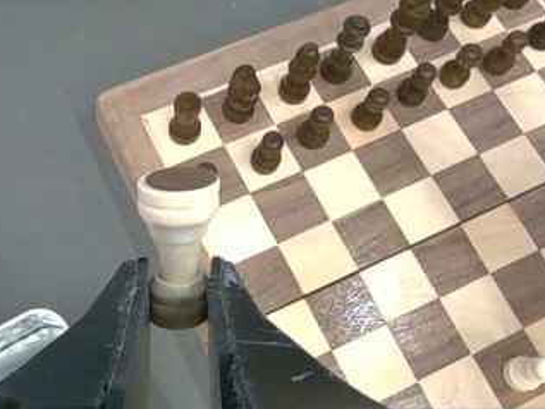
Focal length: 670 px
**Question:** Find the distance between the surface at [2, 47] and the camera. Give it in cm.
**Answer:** 37.6

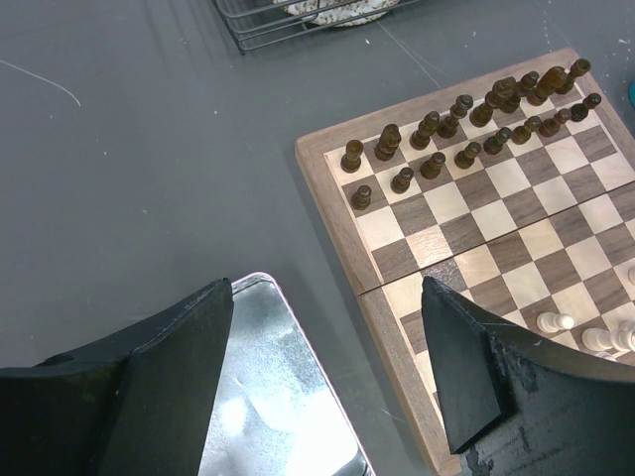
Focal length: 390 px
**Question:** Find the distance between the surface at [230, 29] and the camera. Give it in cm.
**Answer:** 35.8

